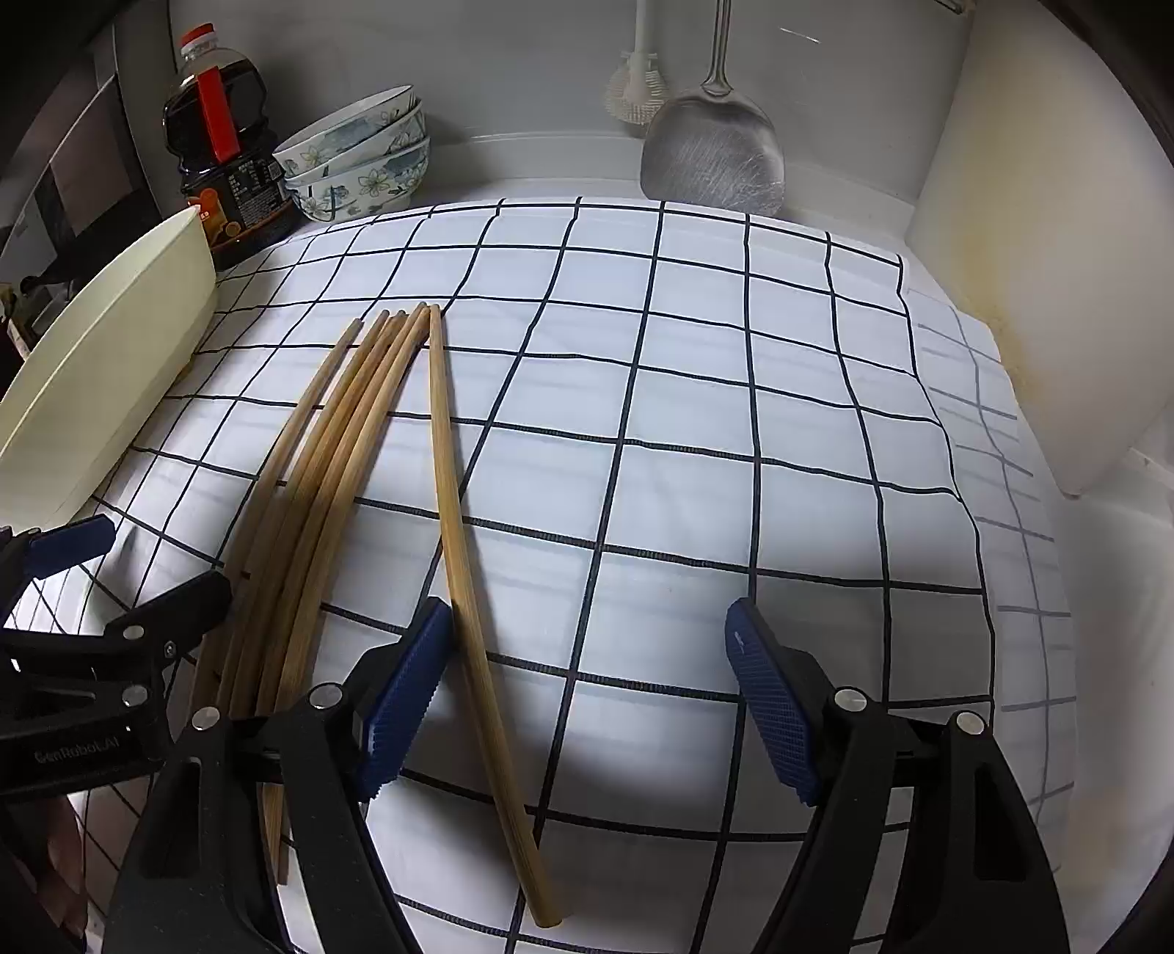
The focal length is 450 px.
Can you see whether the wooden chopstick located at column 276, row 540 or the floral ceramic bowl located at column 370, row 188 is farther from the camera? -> The floral ceramic bowl lies farther out.
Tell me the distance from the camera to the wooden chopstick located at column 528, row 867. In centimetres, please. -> Roughly 8.2 centimetres from the viewpoint.
